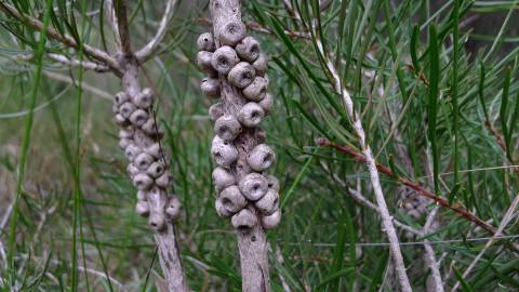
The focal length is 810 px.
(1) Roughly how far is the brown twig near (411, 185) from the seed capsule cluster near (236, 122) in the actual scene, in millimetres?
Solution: 50 millimetres
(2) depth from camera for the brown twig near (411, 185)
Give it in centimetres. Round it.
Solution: 18 centimetres
